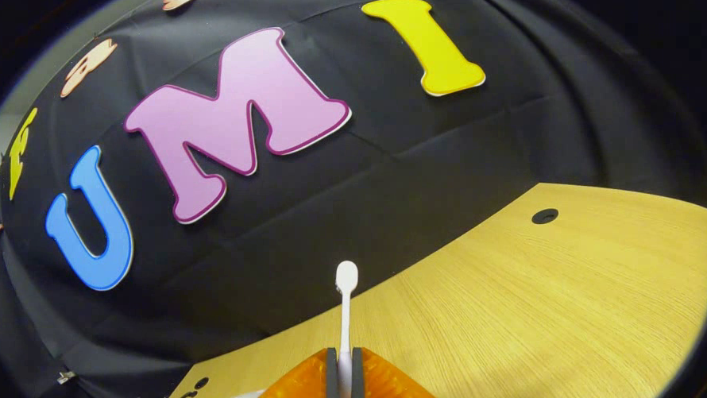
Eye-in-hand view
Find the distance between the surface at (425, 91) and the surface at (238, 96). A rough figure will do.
0.34 m
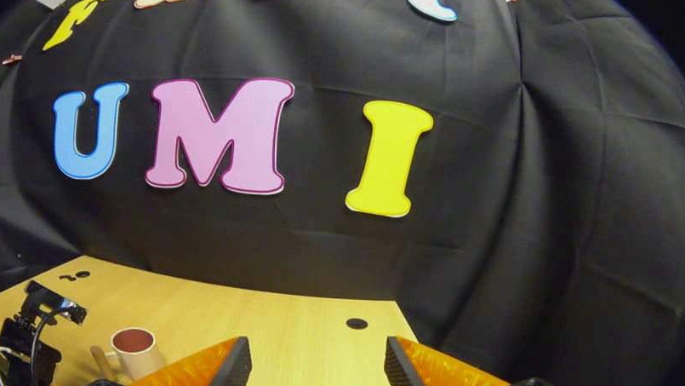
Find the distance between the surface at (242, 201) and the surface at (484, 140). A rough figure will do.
0.68 m
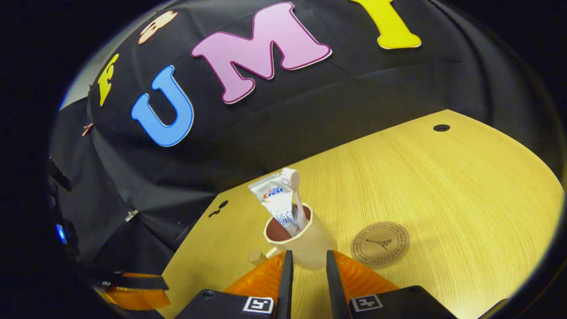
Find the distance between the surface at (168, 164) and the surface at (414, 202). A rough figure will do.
0.91 m
